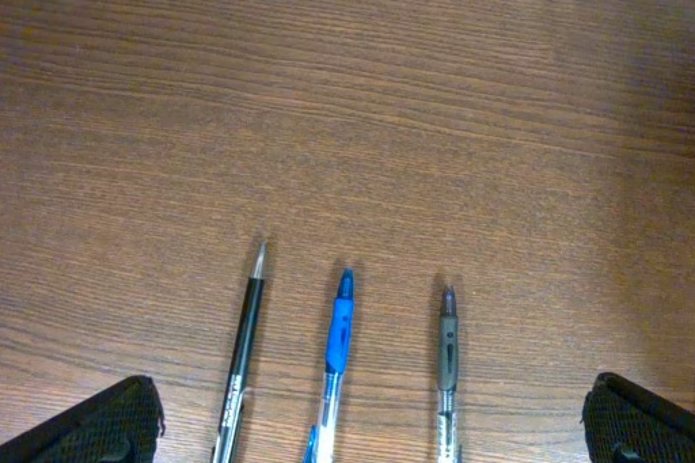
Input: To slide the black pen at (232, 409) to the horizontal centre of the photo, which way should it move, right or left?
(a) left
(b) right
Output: b
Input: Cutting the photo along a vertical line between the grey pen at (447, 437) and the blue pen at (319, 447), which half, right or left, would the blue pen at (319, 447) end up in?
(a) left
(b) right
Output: a
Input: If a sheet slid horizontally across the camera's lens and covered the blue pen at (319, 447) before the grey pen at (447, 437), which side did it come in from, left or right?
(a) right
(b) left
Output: b
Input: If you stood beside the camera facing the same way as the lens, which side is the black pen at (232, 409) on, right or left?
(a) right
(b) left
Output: b
